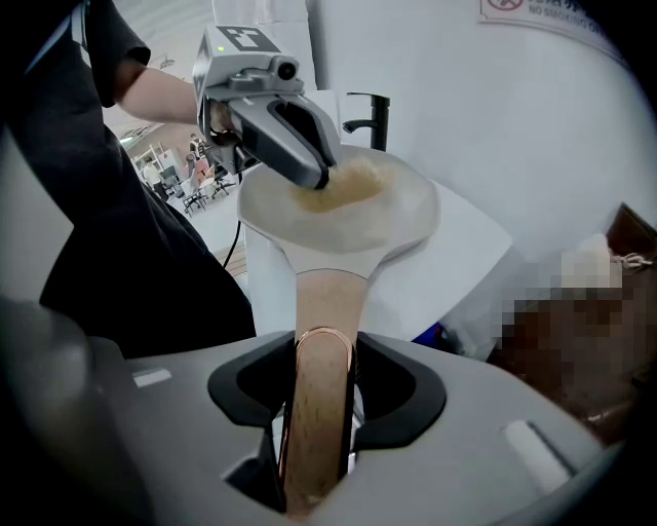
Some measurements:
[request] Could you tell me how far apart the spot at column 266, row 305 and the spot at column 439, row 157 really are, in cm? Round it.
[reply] Approximately 45 centimetres.
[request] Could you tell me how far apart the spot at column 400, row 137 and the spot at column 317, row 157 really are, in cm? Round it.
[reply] Approximately 42 centimetres.
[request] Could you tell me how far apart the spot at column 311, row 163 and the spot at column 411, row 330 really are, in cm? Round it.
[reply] Approximately 16 centimetres.
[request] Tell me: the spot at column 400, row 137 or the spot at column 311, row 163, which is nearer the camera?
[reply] The spot at column 311, row 163.
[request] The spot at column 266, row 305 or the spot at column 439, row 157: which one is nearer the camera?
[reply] The spot at column 266, row 305.
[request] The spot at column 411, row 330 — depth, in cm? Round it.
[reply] Approximately 13 centimetres.
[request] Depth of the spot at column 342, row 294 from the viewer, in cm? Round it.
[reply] Approximately 11 centimetres.
